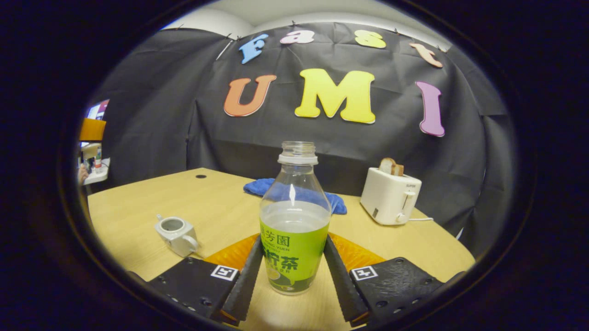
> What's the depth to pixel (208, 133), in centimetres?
About 80.2cm
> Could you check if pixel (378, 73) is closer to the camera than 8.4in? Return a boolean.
False
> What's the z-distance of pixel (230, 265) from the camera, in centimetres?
About 7.2cm
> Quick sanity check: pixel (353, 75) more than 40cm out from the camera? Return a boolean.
True
